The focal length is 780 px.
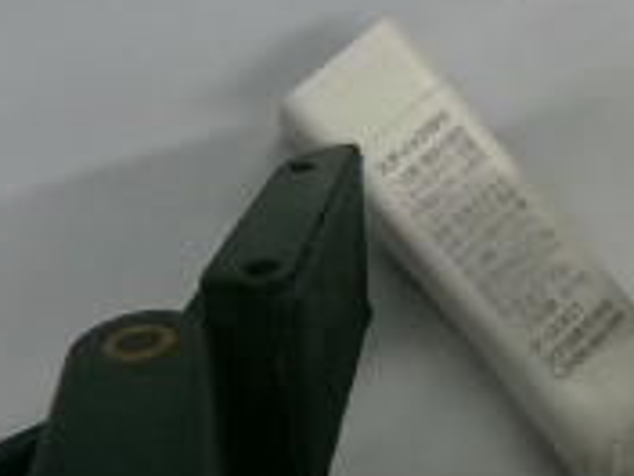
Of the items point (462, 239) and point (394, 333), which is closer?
point (462, 239)

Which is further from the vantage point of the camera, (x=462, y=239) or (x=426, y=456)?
(x=426, y=456)

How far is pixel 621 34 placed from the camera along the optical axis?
0.406 ft

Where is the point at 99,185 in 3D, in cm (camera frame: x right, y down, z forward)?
(-3.0, -0.7, 11.9)

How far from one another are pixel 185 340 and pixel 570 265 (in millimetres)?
52

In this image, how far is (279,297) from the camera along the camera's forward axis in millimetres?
70

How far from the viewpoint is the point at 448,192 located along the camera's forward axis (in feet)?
0.329

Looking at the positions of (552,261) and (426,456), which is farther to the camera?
(426,456)

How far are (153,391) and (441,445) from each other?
0.064 metres

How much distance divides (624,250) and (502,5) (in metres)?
0.045

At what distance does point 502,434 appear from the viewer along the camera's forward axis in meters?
0.121

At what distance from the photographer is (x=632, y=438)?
9.9 cm

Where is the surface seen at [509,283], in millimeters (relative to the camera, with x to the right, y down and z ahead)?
(25, 6, 100)

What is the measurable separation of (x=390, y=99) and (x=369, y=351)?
4.0 centimetres

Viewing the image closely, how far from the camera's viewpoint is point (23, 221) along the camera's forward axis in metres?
0.118

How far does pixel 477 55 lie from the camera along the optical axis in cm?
12.2

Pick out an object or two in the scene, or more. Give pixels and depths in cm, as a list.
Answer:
- tube (538, 297): 10.0 cm

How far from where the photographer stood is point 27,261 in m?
0.118
